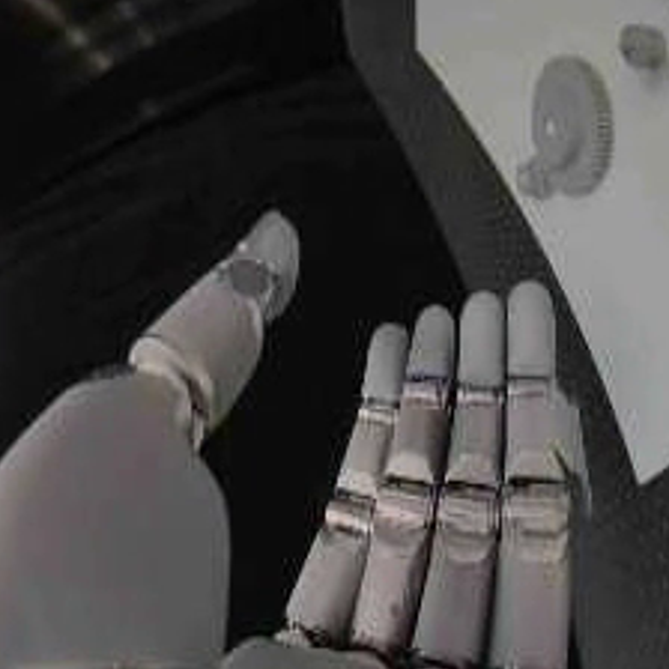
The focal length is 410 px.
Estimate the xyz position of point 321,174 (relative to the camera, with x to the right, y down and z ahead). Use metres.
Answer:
(-0.033, -0.393, 1.219)

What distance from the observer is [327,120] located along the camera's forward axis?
1321 millimetres

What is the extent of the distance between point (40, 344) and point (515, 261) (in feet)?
4.23

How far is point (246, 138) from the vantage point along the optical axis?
1.32 metres

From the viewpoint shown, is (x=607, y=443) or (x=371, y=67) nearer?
(x=607, y=443)

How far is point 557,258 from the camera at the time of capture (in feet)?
0.83

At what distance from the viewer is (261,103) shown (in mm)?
1397

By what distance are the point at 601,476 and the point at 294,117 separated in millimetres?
1330

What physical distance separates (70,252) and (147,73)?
0.56m

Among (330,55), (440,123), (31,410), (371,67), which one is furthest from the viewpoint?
(330,55)

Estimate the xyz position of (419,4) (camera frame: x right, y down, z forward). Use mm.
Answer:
(91, -258, 355)

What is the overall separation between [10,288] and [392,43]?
1.44m

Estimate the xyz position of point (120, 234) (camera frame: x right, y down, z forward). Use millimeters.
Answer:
(-688, -285, 1199)

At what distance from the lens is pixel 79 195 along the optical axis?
1.31m

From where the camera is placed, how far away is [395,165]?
1206mm

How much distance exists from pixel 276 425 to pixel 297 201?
21.86 inches

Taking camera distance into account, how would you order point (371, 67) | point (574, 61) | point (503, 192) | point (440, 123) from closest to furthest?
point (574, 61) < point (503, 192) < point (440, 123) < point (371, 67)

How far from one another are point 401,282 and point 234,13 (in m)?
0.86

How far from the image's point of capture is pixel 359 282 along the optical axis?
1050mm

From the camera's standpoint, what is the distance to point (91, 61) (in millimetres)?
1065

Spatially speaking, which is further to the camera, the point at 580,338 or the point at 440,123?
the point at 440,123

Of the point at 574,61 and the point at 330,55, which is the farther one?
the point at 330,55

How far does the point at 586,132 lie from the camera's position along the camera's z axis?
0.18 meters
